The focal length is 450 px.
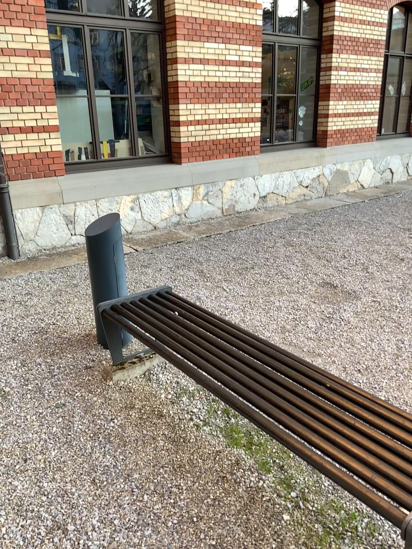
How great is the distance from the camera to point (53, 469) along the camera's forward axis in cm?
218

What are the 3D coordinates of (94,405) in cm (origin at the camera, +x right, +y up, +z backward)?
(-65, -80, -266)

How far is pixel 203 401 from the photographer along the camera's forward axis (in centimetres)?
271

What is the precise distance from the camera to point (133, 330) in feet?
8.38

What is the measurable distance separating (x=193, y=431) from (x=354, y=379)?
1114mm

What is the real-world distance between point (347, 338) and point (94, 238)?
78.4 inches

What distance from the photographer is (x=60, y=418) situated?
2543 millimetres

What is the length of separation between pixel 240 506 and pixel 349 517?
46 cm

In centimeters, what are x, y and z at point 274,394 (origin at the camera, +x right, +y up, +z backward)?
(30, -54, -193)

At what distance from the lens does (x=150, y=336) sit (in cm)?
246

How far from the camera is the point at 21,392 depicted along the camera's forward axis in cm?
278

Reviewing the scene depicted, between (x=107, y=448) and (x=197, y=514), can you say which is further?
(x=107, y=448)

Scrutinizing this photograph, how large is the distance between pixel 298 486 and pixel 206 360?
700mm

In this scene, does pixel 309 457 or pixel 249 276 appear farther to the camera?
pixel 249 276

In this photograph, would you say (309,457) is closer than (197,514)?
Yes

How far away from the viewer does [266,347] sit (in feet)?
7.60

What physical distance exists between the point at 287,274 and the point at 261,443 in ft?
8.52

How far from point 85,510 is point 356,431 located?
119cm

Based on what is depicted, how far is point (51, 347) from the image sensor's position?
3.29m

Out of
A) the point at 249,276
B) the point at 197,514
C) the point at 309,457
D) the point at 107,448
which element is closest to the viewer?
the point at 309,457

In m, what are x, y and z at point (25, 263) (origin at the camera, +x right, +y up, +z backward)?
(-1.94, 0.05, -4.92)

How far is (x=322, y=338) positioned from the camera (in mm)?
3434

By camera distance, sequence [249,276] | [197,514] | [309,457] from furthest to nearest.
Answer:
[249,276]
[197,514]
[309,457]
